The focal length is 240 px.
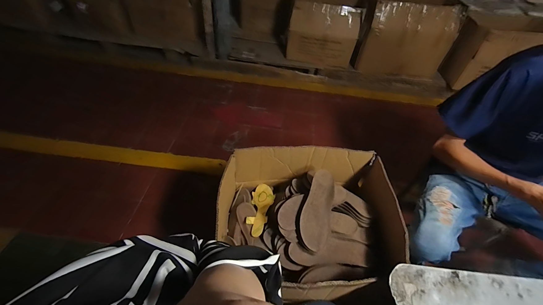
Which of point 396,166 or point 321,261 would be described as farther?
point 396,166

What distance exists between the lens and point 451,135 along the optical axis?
76.0cm

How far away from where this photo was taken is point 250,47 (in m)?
2.055

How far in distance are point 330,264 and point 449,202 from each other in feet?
1.259

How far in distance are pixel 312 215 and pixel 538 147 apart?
2.169ft

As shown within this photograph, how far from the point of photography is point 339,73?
1.920 m

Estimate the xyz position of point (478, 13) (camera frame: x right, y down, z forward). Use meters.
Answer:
(1.560, -1.047, 1.786)

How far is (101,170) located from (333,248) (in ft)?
3.906

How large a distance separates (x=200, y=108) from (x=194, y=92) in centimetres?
21.4

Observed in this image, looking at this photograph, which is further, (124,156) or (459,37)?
(459,37)

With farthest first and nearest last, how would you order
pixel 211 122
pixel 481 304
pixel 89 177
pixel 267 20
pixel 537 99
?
pixel 267 20 → pixel 211 122 → pixel 89 177 → pixel 537 99 → pixel 481 304

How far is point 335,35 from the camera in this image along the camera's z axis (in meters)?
1.751

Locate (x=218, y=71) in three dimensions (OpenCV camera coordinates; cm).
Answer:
(-43.6, -66.5, 195.1)

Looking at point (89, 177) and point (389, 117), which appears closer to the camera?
point (89, 177)

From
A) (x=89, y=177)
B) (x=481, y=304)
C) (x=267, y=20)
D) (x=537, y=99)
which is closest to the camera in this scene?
(x=481, y=304)

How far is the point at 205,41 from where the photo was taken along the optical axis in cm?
187.6

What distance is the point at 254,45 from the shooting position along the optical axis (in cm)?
205.7

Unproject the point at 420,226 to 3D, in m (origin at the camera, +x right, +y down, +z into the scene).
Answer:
(0.385, 0.191, 0.614)

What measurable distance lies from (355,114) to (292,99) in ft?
1.621

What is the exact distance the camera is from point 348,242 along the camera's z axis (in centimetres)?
72.1

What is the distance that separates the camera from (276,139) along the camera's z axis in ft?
4.842

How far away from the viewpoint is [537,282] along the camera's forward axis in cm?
54.8

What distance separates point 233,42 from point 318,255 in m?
1.816
